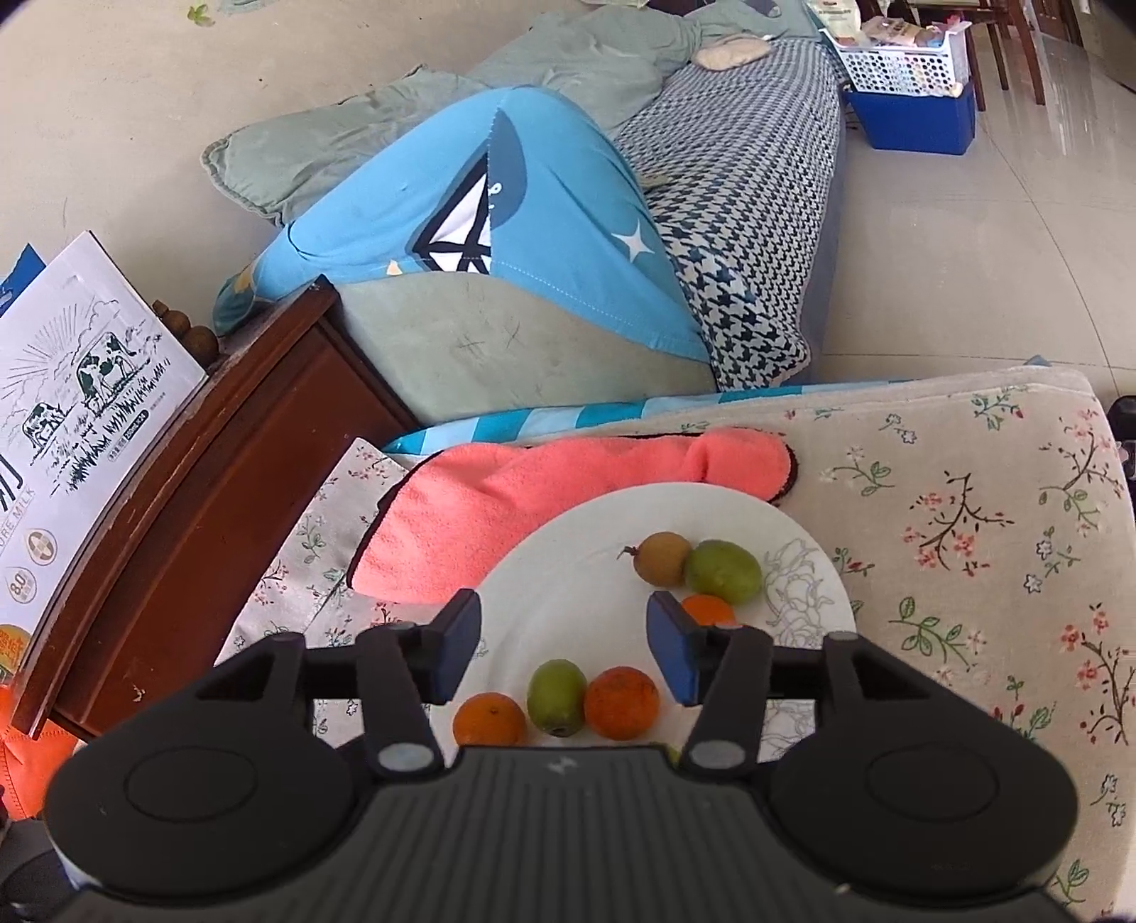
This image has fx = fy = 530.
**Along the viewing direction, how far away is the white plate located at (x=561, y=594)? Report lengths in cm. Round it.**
Approx. 27 cm.

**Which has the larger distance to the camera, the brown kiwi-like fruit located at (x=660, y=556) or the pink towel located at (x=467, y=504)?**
The pink towel.

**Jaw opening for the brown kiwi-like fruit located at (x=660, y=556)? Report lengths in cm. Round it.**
Approx. 3 cm.

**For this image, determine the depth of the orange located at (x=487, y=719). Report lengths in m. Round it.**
Approx. 0.21 m.

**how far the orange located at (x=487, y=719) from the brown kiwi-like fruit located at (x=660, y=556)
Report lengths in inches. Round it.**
Approx. 4 in.

